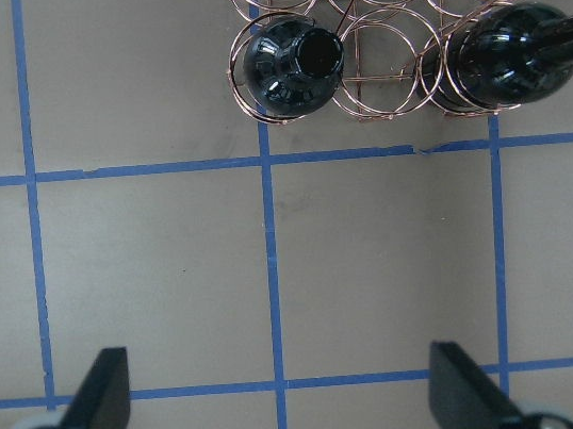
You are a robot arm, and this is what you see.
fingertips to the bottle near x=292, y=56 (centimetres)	15.9
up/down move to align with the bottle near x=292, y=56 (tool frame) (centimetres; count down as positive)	-10.8
